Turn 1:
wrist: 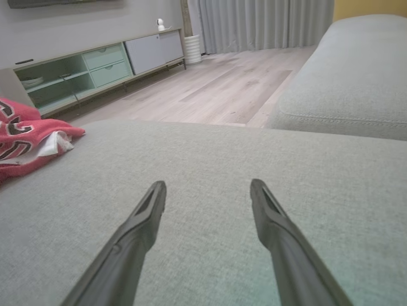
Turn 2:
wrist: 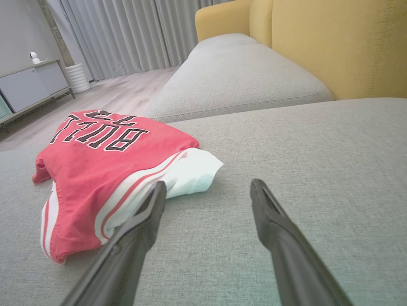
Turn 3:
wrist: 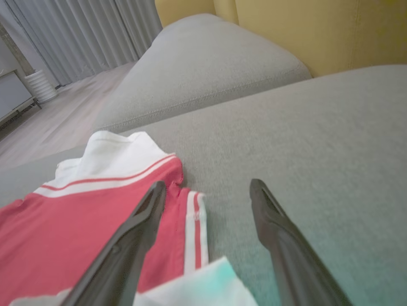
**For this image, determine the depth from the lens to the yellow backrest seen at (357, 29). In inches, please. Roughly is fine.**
approximately 14 in

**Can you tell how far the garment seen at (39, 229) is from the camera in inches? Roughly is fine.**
approximately 7 in

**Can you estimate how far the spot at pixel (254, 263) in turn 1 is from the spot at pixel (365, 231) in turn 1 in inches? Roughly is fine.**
approximately 3 in

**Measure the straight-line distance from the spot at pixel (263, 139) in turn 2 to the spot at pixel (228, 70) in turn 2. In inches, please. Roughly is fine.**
approximately 22 in

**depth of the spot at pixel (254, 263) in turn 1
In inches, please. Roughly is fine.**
approximately 5 in

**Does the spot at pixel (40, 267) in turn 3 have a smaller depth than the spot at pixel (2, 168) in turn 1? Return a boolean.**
true

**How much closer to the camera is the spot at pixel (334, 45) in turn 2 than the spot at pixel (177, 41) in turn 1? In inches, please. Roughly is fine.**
85 in

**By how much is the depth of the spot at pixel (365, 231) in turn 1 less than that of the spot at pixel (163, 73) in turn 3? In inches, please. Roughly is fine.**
18 in

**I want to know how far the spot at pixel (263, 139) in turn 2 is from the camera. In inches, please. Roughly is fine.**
approximately 11 in

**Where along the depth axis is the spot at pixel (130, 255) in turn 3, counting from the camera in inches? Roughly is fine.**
approximately 3 in

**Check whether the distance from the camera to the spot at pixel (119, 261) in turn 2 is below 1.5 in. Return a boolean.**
false

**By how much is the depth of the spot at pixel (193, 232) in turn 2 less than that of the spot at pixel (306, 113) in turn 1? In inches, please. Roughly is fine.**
10 in

